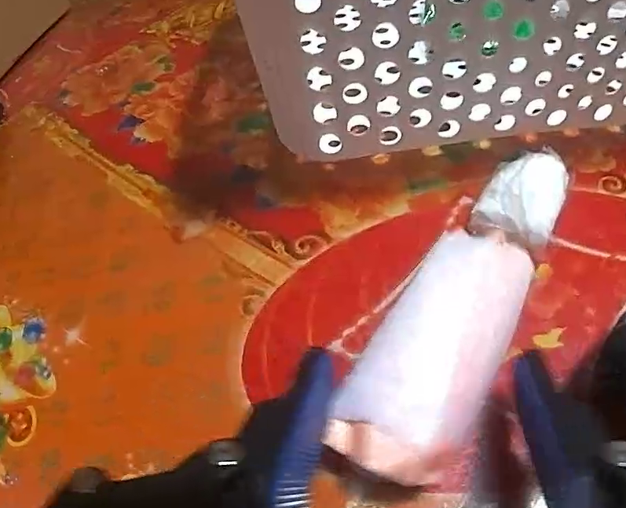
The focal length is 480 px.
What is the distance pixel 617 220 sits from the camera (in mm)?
160

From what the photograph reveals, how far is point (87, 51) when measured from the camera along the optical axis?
35.4cm

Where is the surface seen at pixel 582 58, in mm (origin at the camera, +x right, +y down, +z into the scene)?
(95, -72, 145)

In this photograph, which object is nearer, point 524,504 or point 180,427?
point 524,504

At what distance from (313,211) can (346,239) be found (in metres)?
0.021

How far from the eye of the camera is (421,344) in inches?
4.51

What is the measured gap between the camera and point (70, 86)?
1.030ft

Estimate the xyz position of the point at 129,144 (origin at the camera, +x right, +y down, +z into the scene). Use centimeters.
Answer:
(-10.1, -5.7, 24.6)

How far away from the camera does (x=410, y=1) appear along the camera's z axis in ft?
0.424

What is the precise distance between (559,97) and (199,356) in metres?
0.163

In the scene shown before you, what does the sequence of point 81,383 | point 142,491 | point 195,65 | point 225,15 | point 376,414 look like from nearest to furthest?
1. point 142,491
2. point 376,414
3. point 81,383
4. point 195,65
5. point 225,15

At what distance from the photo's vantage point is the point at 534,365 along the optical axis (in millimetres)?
103

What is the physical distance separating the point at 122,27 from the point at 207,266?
30.5cm

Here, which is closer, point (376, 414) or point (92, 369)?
point (376, 414)

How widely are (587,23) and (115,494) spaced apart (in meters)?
0.188

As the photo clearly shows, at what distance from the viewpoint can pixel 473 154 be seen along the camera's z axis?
0.640 ft

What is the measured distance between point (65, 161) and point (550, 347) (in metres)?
0.259

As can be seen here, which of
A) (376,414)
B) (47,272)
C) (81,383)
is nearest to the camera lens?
(376,414)

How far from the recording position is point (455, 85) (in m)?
0.157

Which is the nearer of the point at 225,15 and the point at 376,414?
the point at 376,414

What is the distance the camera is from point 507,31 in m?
0.136

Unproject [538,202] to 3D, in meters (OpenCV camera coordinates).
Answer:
(0.072, -0.017, 0.142)

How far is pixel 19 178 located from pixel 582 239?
0.296 meters
